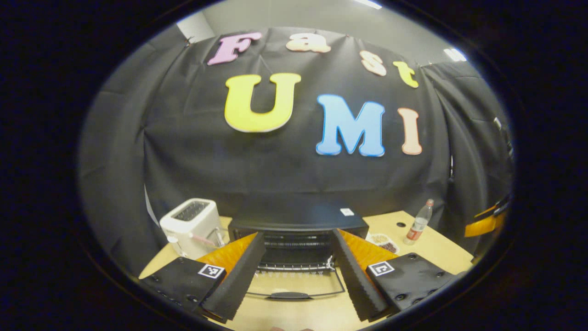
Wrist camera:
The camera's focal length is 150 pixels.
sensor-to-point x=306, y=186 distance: 64.5 centimeters
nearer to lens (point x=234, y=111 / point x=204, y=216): point x=204, y=216
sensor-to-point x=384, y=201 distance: 68.7 centimeters
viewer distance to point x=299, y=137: 59.7 centimeters
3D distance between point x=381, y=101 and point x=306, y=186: 62.6 centimeters
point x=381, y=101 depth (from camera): 58.3 centimeters
